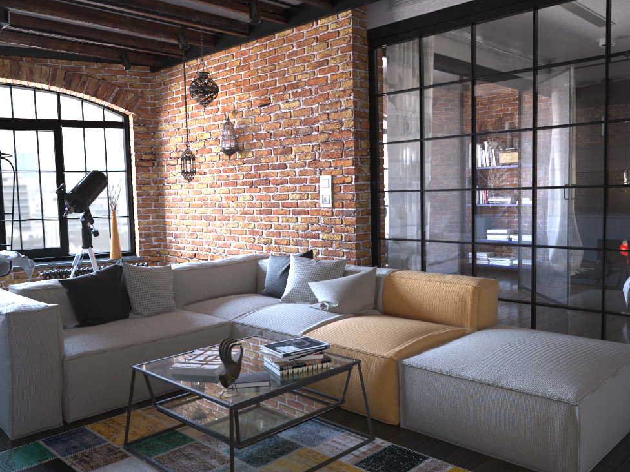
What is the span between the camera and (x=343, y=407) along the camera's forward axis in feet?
10.3

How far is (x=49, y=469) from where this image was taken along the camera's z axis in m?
2.52

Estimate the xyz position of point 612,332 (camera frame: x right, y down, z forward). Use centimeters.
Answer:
(176, 57, 340)

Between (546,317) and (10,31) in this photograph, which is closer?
(546,317)

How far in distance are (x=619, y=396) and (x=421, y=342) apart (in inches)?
38.0

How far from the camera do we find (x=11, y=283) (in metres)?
5.88

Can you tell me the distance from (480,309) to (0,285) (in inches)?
190

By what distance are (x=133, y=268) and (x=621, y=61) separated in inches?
128

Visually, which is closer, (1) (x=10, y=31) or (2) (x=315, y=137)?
(2) (x=315, y=137)

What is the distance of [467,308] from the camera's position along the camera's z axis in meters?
3.43

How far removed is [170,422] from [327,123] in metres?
2.62

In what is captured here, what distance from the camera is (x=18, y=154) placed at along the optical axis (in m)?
39.3

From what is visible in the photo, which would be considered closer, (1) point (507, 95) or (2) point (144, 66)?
(1) point (507, 95)

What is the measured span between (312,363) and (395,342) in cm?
69

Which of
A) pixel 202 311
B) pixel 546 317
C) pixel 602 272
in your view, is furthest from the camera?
pixel 202 311

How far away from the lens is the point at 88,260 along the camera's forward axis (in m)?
6.20

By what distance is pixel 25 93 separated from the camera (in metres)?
39.3

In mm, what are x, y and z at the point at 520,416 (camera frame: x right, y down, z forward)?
(869, 765, 2415)

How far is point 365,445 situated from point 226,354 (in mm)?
898

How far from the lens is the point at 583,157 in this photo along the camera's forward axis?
3437 mm

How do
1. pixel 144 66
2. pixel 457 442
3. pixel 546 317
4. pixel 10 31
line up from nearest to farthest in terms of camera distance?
1. pixel 457 442
2. pixel 546 317
3. pixel 10 31
4. pixel 144 66

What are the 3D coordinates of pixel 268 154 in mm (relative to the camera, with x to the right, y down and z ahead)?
(-420, -732, 5138)

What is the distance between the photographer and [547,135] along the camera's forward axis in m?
3.58
